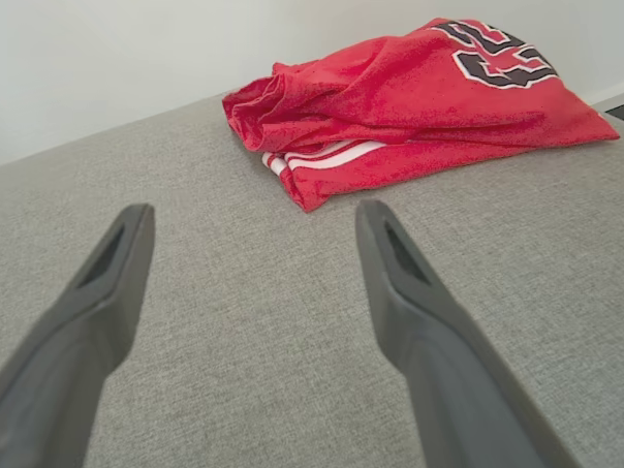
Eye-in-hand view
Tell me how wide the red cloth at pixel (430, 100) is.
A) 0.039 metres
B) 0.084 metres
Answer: B) 0.084 metres
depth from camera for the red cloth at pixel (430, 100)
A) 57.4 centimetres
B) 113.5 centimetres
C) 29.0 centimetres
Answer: C) 29.0 centimetres
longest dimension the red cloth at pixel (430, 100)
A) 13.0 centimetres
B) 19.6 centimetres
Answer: B) 19.6 centimetres
